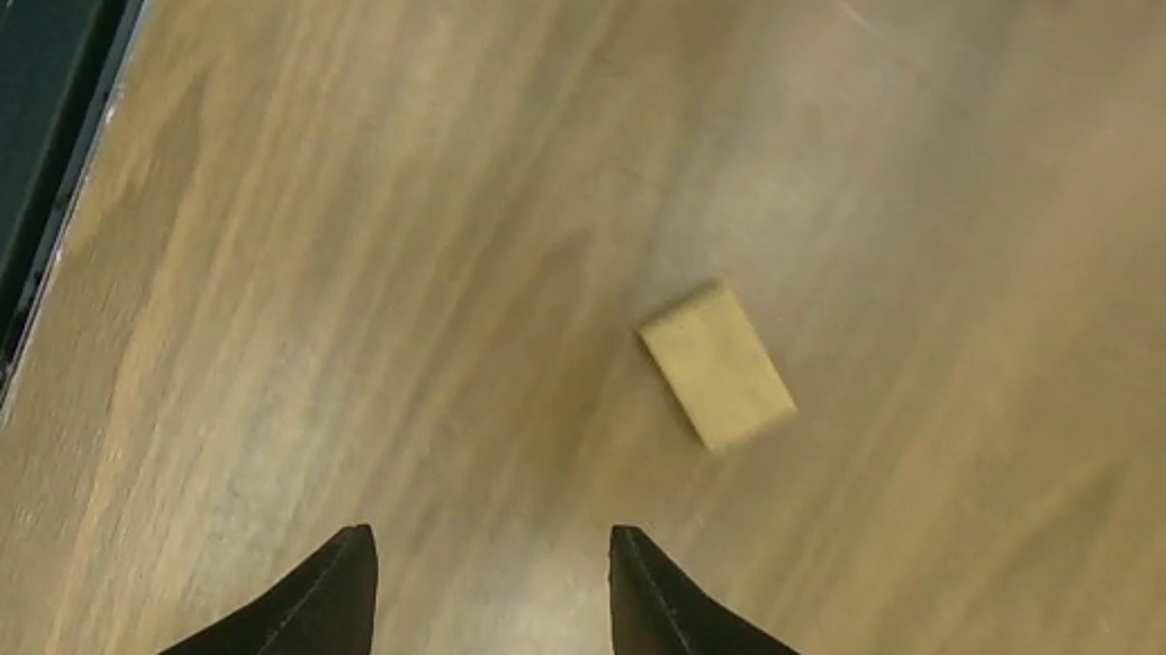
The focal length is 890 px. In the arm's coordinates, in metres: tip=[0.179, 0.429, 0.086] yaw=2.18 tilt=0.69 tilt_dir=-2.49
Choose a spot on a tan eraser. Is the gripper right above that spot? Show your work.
Tan eraser: pixel (712, 359)
Spot straight below the gripper: (509, 462)
Gap right in the image: about 0.046 m
Gap up in the image: about 0.025 m
Image right, in the arm's axes = (cos(yaw), sin(yaw)) = (cos(2.18), sin(2.18)) = (-0.572, 0.820)
Image up, in the arm's axes = (-sin(yaw), cos(yaw)) = (-0.820, -0.572)
Move = gap right * image right + gap up * image up = 0.046 * (-0.572, 0.820) + 0.025 * (-0.820, -0.572) = (-0.047, 0.023) m
Target = tip + move = (0.179, 0.429) + (-0.047, 0.023) = (0.132, 0.452) m
Distance to move = sqrt((-0.047)^2 + 0.023^2) = 0.052 m
Lined up (within 0.02 m)? 0.052 >= 0.02, so no
